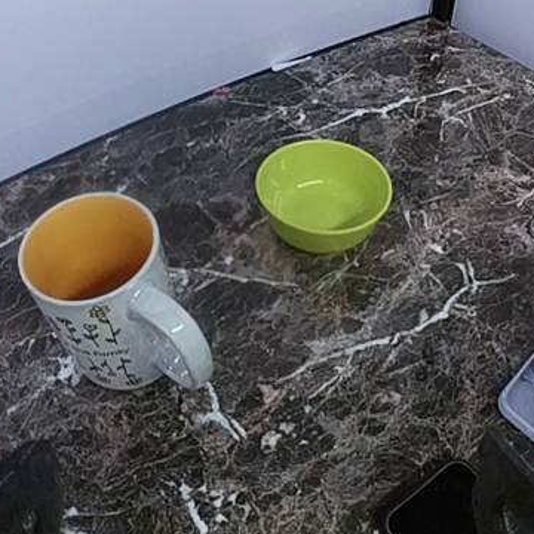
Q: Facing the lens head-on, would the orange-lined mug be off to your right or left?
A: right
Q: To list the phone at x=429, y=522 ahead of the orange-lined mug when naming things across the image from one edge to the other, which edge, left or right, do you begin at?
A: right
Q: Would telling the robot to swing its gripper rightward in the camera frame send it away from it or toward it, with respect to the phone?
A: toward it
